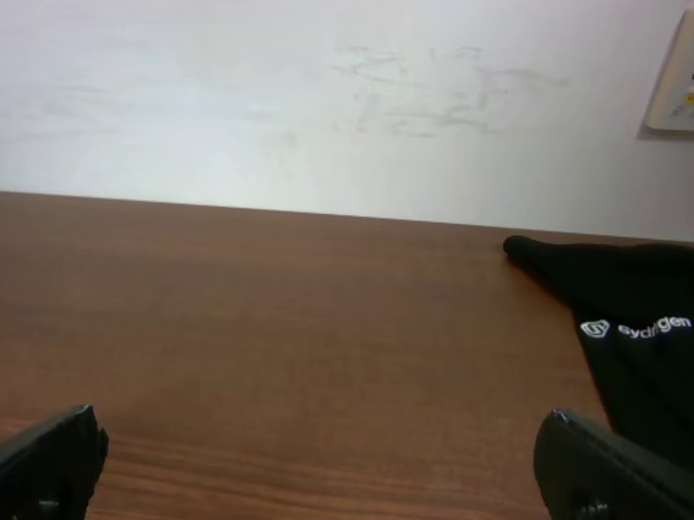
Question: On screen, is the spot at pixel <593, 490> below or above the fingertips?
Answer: The spot at pixel <593, 490> appears below the fingertips in the picture.

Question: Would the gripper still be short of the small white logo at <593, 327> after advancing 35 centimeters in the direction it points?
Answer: No

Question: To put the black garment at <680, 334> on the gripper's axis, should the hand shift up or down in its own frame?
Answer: It's down.

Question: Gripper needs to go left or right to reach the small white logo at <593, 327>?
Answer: It's right for the small white logo at <593, 327>.

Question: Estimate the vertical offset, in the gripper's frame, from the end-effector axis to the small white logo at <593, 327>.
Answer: It's 15.5 centimeters down in the gripper's frame.

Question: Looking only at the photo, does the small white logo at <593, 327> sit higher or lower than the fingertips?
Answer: In the photo, the small white logo at <593, 327> appears higher than the fingertips.

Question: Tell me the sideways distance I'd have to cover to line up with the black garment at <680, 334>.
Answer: That's 31.0 centimeters to the right.

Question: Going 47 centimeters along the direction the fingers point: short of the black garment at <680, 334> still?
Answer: No

